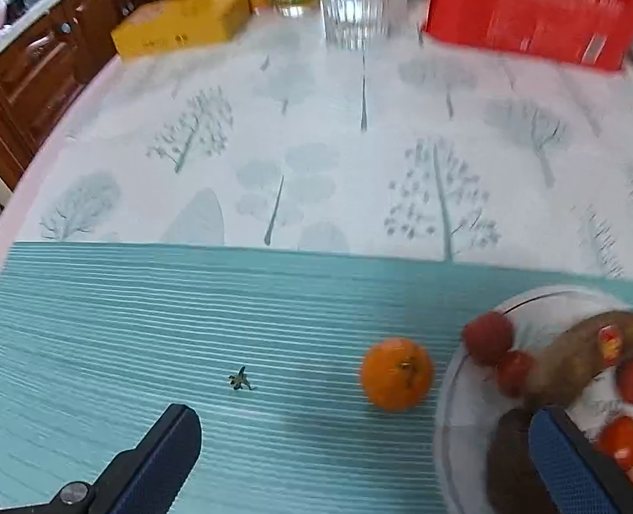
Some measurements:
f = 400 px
Let me know the depth of the point at <192, 329>. Report lengths in cm. Round it. Say it as you would aloud. Twenty-five centimetres.
depth of the point at <449, 246> relative to the point at <610, 471>, how much more
Report lengths in cm. Round it. Say it as you would aloud. Twenty-one centimetres.
What's the depth of the point at <93, 311> in this frame (cm)? Round it. Say it as you would aloud. Twenty-seven centimetres.
Estimate how far from the lens the point at <371, 276> is. Report lengths in cm. Round it. Say it as you would aloud. Twenty-six centimetres.
How much distance lies between the point at <371, 276> and the point at <610, 471>, point to point (cm)? Round it. Say it as you would aloud. Twenty-one centimetres.
Which one is more in the foreground, the point at <593, 385> or the point at <565, 400>? The point at <565, 400>.
If you stretched a string from the point at <593, 385> straight to the point at <192, 329>, how long would it be (cm)? Round it. Say it as you would aloud. Twenty-seven centimetres.
Work out how far the point at <449, 246> is from the point at <565, 400>. Report lengths in cm. Round it. Say it as you would aloud. Fourteen centimetres.
